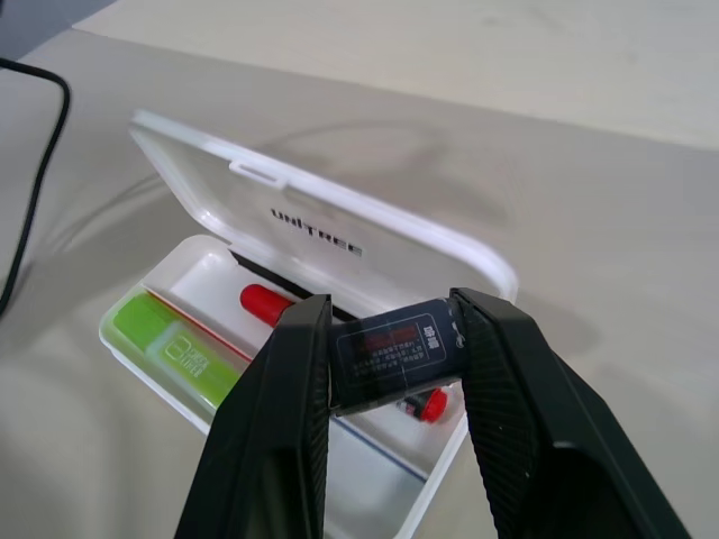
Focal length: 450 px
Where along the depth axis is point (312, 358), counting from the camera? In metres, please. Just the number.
0.071
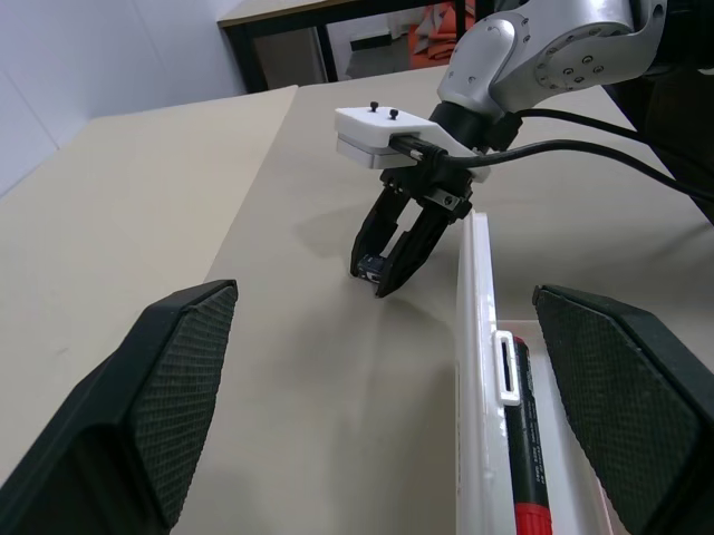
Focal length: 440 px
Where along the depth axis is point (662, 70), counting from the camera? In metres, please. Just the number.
0.260
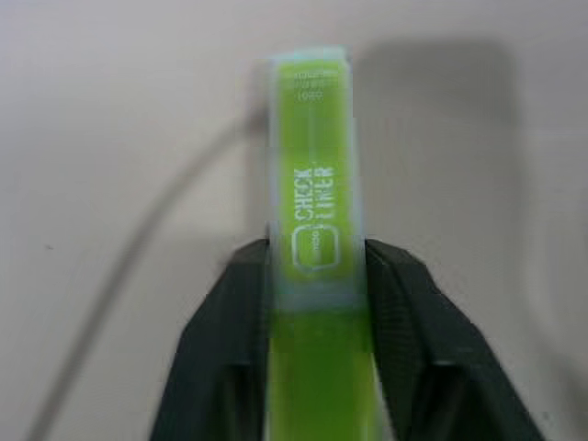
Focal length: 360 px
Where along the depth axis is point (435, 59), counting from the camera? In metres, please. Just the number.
0.113
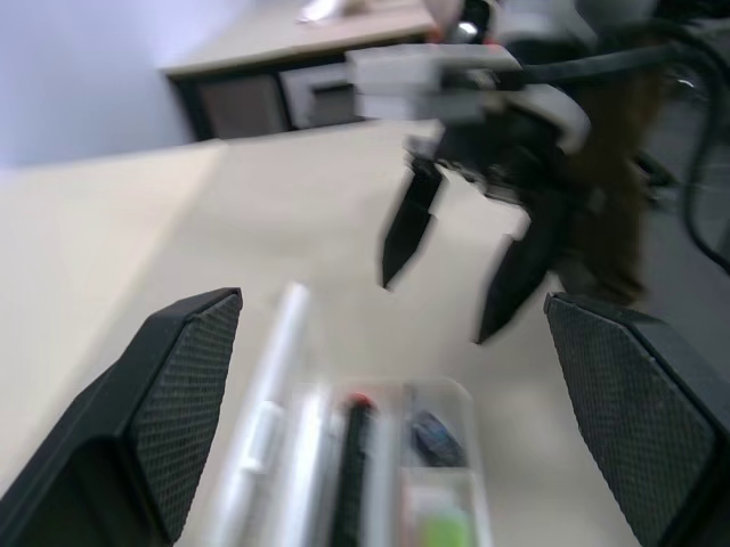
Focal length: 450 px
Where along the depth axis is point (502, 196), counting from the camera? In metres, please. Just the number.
0.236
